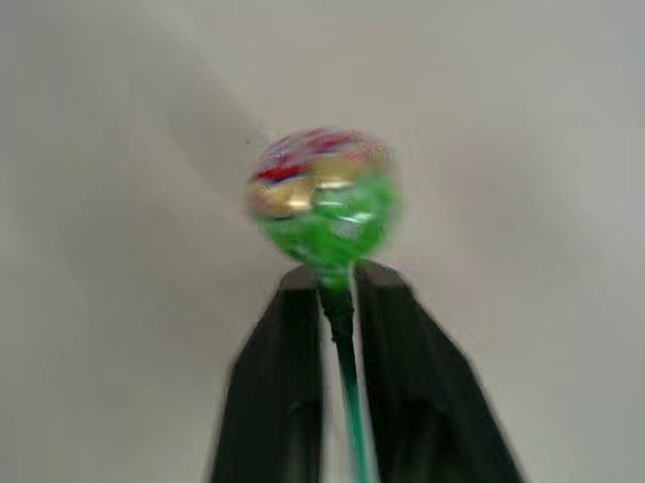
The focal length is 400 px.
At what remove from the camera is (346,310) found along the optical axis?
3.30 inches

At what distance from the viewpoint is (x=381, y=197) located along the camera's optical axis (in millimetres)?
73

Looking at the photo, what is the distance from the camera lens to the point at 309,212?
2.82 inches

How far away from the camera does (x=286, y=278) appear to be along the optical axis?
87 mm

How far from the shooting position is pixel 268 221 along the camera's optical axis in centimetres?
7.7

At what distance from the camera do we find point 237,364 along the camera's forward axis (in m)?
0.068

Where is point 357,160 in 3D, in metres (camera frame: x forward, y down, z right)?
(0.072, -0.015, 0.008)

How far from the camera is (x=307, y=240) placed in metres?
0.074

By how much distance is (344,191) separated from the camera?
7.0 cm

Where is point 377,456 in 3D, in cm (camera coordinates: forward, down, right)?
(7.0, 3.8, 1.1)

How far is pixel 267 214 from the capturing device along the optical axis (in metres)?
0.077
